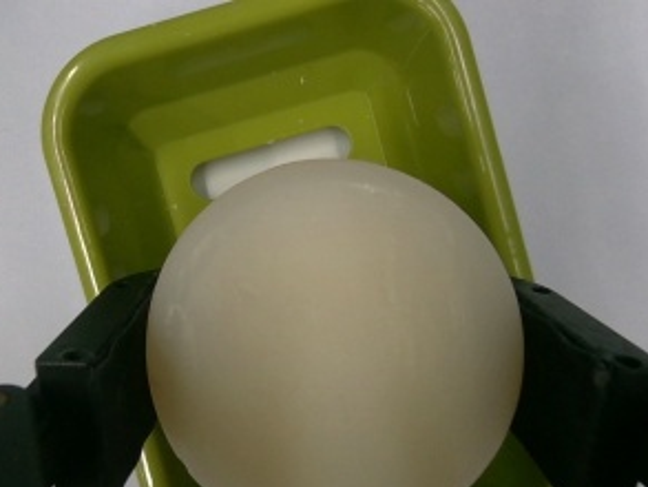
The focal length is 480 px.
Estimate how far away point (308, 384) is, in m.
0.07
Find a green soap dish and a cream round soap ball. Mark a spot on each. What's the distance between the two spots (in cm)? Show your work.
Green soap dish: pixel (255, 71), depth ≈ 11.4 cm
Cream round soap ball: pixel (337, 344), depth ≈ 7.2 cm
Gap in the image plane ≈ 5.9 cm
Depth gap = 11.4 − 7.2 = 4.2 cm
Total distance = √(gap in the image plane² + depth gap²) = √(5.9² + 4.2²) = 7.2 cm
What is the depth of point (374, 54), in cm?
11.6
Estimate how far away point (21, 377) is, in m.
0.14
